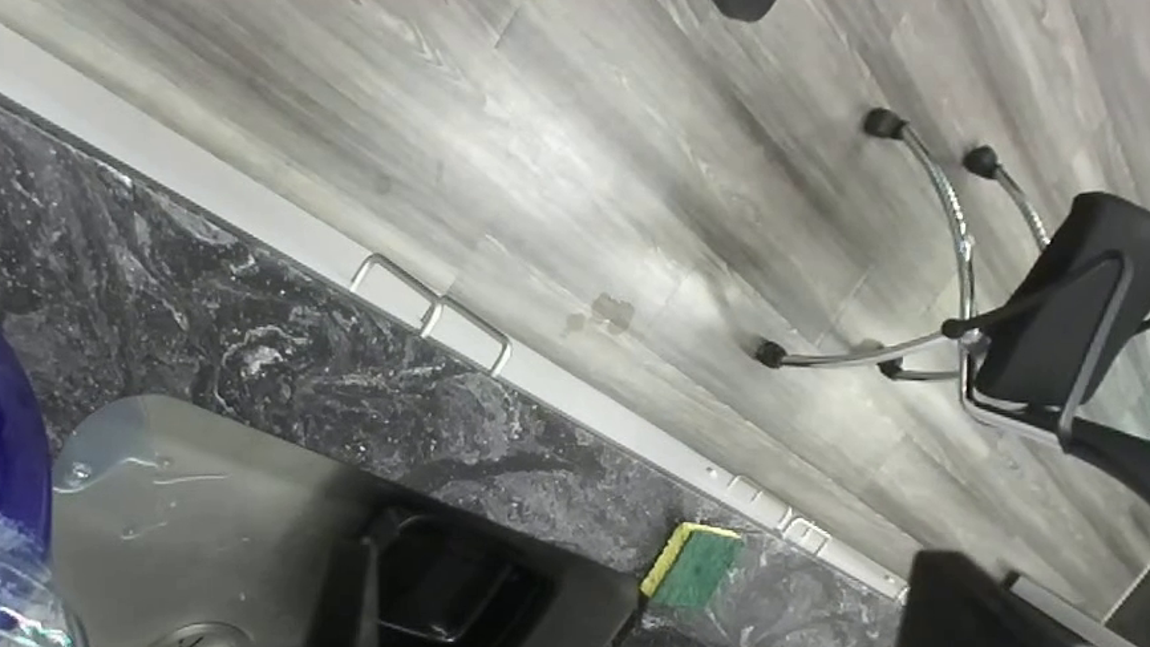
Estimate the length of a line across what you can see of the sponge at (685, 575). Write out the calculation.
Physical size ≈ 8.0 cm
Edges: (667, 604), (715, 528)
Apparent size = √((715 - 667)² + (604 - 528)²) = 90 px
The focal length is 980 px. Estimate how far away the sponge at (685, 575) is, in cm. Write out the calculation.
Depth = focal length · physical size / apparent size = 980 · 8.0 / 90 = 87.1 cm
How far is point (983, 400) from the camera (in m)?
2.021
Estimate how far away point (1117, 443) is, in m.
1.893
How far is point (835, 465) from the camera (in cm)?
281.5
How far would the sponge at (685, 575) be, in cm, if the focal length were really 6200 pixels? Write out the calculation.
Depth = focal length · physical size / apparent size = 6200 · 8.0 / 90 = 551.1 cm
